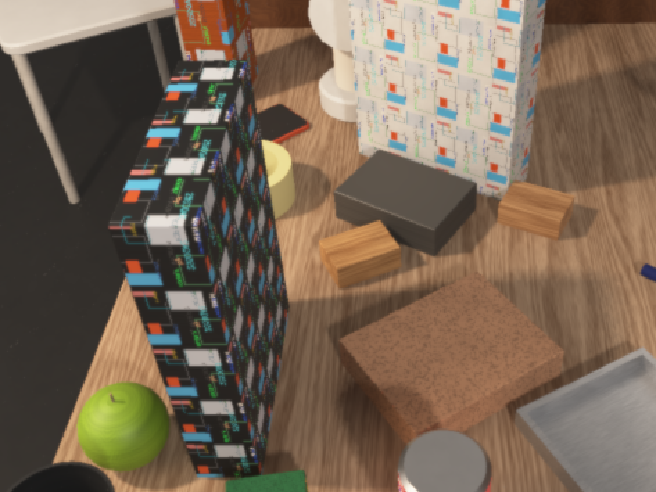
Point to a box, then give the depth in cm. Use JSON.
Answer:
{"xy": [447, 35], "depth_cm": 86.8}

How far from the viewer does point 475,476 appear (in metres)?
0.557

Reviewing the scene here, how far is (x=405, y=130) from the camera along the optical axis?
986mm

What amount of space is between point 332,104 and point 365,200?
233 millimetres

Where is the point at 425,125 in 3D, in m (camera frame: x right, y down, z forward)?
(0.115, -0.142, 0.962)

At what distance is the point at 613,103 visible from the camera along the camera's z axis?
109.9 cm

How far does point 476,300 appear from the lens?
0.798 meters

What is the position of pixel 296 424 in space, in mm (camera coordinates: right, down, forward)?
(-29, 165, 751)

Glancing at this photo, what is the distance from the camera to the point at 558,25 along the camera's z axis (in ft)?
4.165

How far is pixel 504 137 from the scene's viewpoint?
2.967 ft

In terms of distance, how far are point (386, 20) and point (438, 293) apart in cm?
31.4

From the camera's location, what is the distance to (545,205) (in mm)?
909

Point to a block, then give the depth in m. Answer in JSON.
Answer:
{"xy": [536, 209], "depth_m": 0.905}

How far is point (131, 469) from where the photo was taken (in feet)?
2.317
